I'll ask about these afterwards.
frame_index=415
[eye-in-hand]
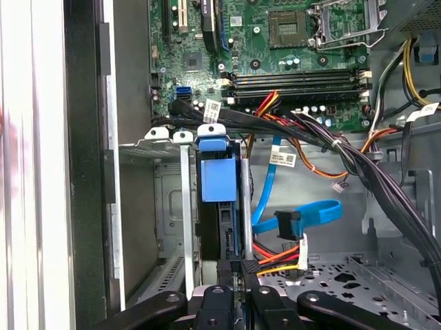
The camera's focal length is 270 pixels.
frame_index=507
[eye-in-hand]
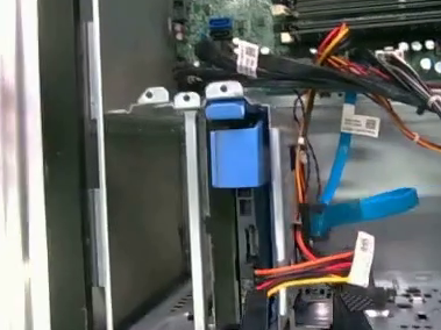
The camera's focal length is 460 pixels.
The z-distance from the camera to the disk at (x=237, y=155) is 0.210 m.
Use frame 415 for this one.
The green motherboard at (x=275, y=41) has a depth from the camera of 0.306 m.
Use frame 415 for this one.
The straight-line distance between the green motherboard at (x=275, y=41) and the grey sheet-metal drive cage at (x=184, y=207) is 0.231 m.
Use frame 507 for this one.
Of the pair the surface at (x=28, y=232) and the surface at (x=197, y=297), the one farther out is the surface at (x=28, y=232).
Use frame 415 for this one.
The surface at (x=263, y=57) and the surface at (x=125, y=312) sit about 0.287 m from each other.
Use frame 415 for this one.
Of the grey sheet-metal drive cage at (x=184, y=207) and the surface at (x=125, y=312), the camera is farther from the grey sheet-metal drive cage at (x=184, y=207).
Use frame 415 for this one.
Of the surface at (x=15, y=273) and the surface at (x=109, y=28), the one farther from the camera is the surface at (x=15, y=273).
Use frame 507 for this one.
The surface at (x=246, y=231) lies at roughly 0.216 m from the camera.
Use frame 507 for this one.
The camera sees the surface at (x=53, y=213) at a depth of 0.217 m.
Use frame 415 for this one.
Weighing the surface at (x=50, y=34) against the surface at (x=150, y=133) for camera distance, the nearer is the surface at (x=150, y=133).
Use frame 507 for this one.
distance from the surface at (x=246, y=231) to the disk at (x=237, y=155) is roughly 0.036 m
